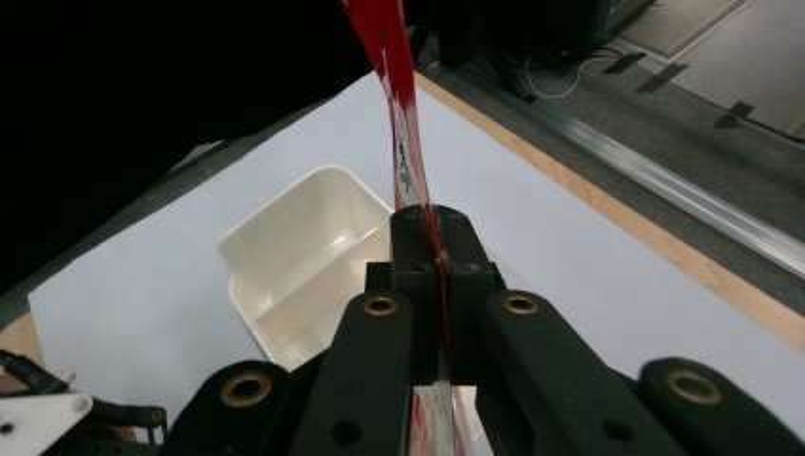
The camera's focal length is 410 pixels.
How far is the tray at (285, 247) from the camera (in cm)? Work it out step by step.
True size ~ 14.9 cm
Opposite edges: (242, 315), (386, 209)
Size in the image = sqrt((386 - 242)**2 + (315 - 209)**2) = 179 px
Distance = focal length * true size / size in the image = 410 * 14.9 / 179 = 34.1 cm
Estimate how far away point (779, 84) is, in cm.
129.8
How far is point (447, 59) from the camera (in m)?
1.56
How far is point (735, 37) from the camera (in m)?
1.44
